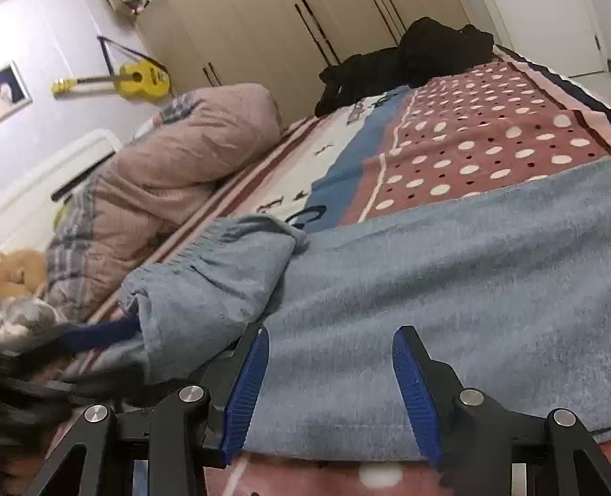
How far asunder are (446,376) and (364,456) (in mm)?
64

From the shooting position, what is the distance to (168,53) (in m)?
2.031

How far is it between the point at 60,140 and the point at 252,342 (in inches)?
83.14

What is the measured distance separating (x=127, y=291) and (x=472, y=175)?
0.303 metres

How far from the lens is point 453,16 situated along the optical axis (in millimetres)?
1339

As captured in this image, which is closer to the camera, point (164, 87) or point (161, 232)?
point (161, 232)

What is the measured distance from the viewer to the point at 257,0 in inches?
63.40

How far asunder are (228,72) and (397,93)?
1.653 m

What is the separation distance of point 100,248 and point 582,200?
855mm

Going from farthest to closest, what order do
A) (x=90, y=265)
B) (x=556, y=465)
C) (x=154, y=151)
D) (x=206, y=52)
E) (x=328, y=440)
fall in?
(x=206, y=52) → (x=154, y=151) → (x=90, y=265) → (x=328, y=440) → (x=556, y=465)

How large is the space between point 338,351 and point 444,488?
0.096m

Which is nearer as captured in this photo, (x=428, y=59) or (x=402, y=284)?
(x=402, y=284)

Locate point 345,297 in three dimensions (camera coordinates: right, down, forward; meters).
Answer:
(0.025, 0.031, 0.204)

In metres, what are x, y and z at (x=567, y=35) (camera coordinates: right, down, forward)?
(1.826, -1.530, 1.402)

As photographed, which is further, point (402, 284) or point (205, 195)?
point (205, 195)

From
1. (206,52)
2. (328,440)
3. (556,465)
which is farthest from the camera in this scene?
(206,52)

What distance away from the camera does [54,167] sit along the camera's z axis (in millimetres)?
1383

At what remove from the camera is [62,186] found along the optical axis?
1404mm

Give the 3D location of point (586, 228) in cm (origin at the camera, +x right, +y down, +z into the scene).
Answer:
(15.8, -1.1, 13.7)

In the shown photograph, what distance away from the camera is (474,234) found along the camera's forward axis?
188mm

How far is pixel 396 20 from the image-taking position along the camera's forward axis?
1469mm

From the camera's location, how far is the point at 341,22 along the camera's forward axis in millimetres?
1575

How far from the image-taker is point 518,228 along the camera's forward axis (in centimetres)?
16.6
